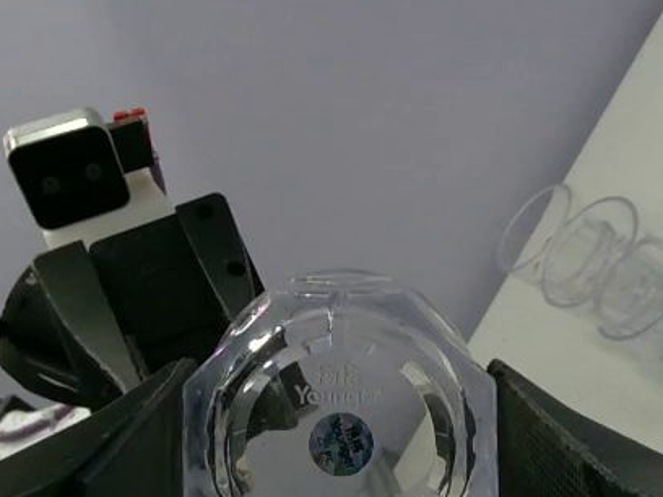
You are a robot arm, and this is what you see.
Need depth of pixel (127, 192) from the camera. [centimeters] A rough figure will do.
Estimated at 28 cm.
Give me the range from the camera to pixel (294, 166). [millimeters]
That's 807 mm.
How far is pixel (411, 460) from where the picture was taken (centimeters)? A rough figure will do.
12 cm, roughly.
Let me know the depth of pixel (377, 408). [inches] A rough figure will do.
Close to 5 in.
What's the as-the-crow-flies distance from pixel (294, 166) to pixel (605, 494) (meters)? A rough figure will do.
About 0.75 m, straight-line.
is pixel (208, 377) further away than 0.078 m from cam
yep
